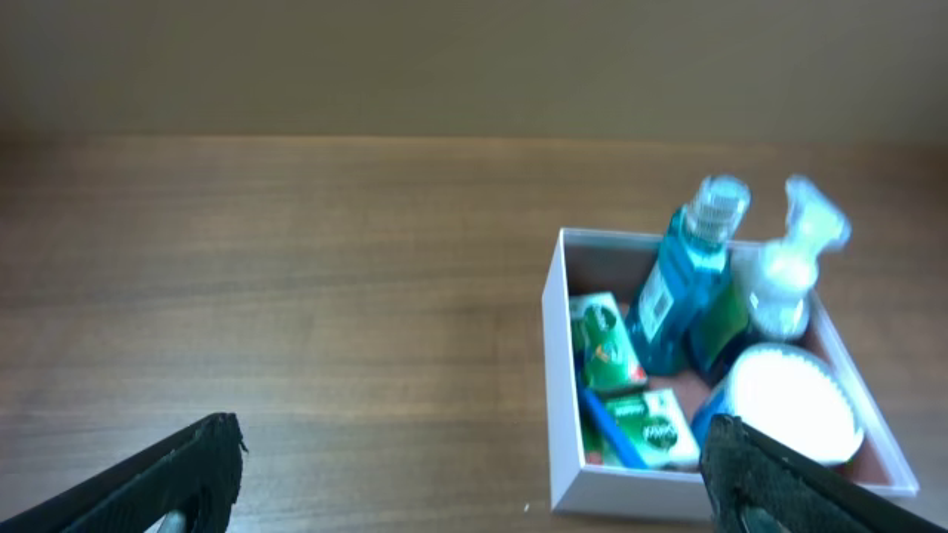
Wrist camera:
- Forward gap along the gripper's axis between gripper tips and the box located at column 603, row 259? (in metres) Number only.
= 0.297
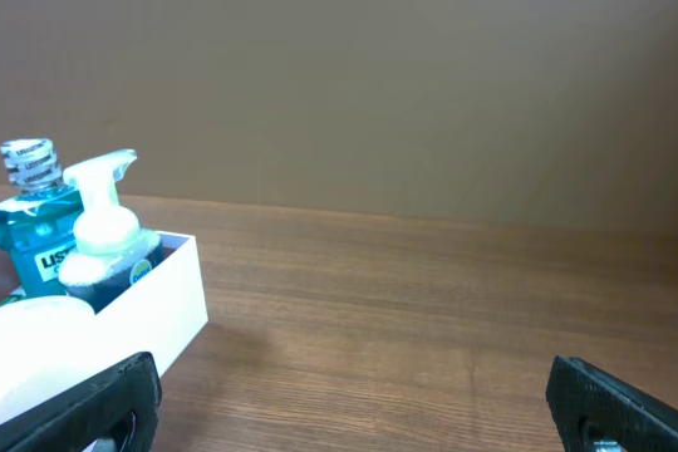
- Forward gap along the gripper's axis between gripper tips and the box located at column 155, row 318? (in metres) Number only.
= 0.178
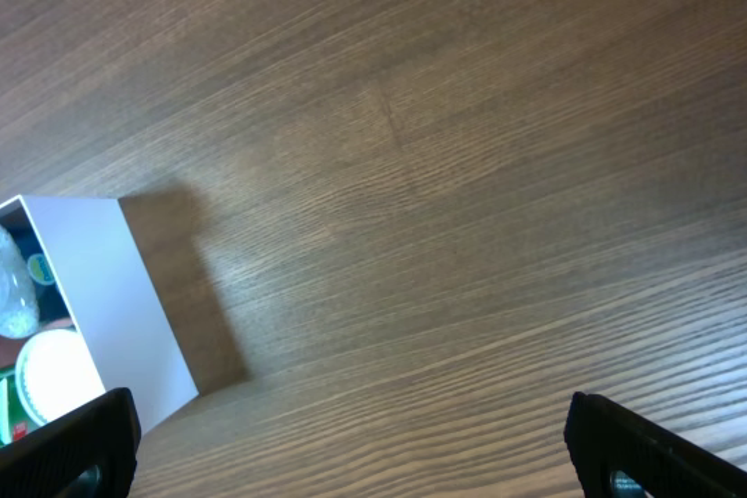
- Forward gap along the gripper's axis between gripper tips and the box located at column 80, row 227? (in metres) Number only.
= 0.248
